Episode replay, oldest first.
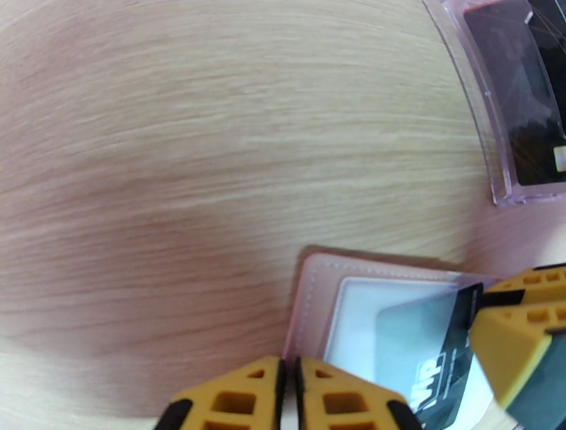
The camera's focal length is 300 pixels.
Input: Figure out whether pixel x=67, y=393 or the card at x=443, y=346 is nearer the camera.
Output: Pixel x=67, y=393.
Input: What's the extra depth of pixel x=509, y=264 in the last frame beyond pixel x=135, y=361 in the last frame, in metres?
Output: 0.040 metres.
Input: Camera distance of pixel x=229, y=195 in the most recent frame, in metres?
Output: 0.083 metres.
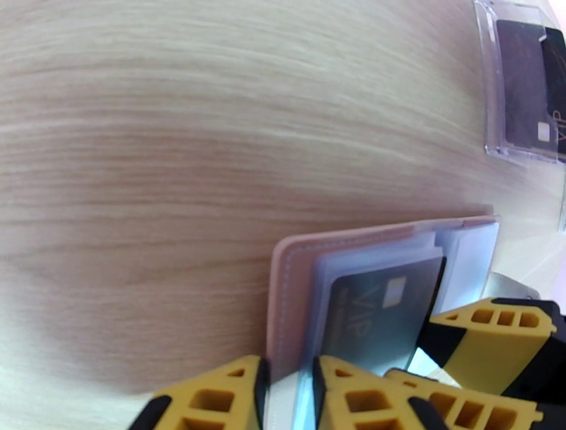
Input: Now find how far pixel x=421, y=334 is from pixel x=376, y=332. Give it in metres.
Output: 0.033 metres.
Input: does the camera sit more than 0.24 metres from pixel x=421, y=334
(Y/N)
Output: N.
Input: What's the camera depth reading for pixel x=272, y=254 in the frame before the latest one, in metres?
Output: 0.088 metres.
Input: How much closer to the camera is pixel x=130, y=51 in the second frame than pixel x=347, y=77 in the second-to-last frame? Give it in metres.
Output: 0.027 metres.
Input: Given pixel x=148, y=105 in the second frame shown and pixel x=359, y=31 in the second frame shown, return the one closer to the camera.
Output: Pixel x=148, y=105 in the second frame shown.
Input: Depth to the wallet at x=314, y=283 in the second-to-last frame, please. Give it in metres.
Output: 0.092 metres.
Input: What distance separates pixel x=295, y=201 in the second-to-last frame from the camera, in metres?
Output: 0.088 metres.
